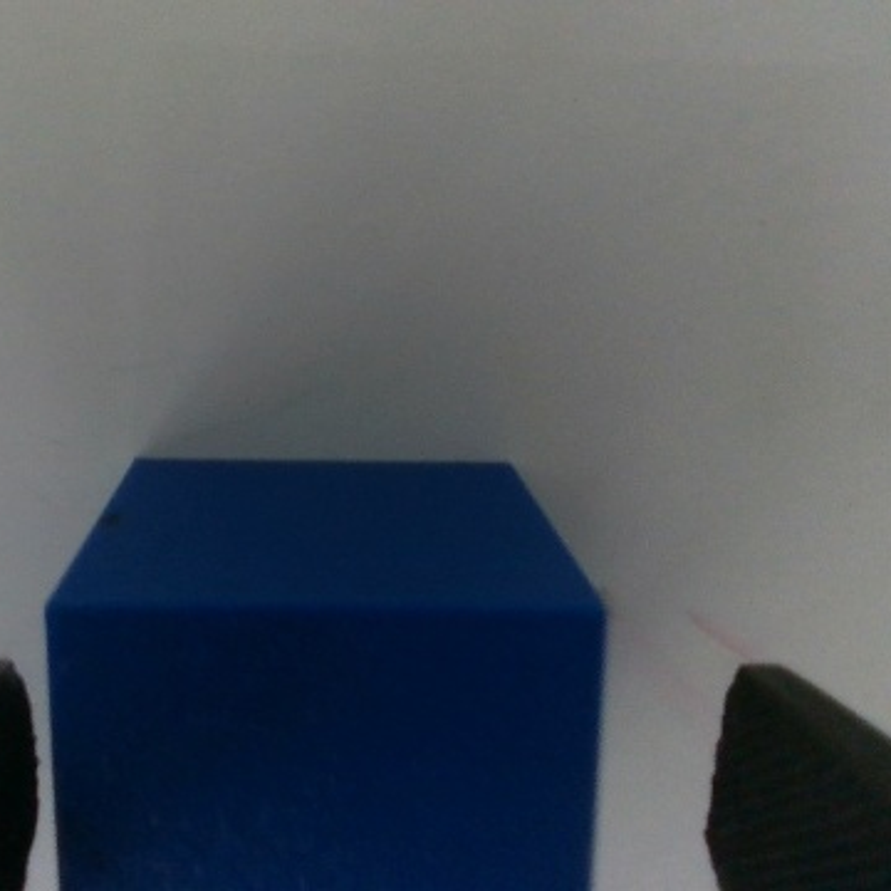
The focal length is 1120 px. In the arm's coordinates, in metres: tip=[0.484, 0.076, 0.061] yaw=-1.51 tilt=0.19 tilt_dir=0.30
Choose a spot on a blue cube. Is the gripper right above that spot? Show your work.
Blue cube: pixel (322, 667)
Where the gripper would land: (379, 741)
Error right in the picture ≈ -0.005 m
Error up in the picture ≈ 0.011 m
Picture right, in the arm's axes = (cos(yaw), sin(yaw)) = (cos(-1.51), sin(-1.51)) = (0.061, -0.998)
Picture up, in the arm's axes = (-sin(yaw), cos(yaw)) = (0.998, 0.061)
Move = error right · picture right + error up · picture up = -0.005 · (0.061, -0.998) + 0.011 · (0.998, 0.061) = (0.011, 0.006) m
Target = tip + move = (0.484, 0.076) + (0.011, 0.006) = (0.495, 0.082) m
Length of the move = √(0.011² + 0.006²) = 0.013 m
Lined up (within 0.02 m)? 0.013 < 0.02, so yes
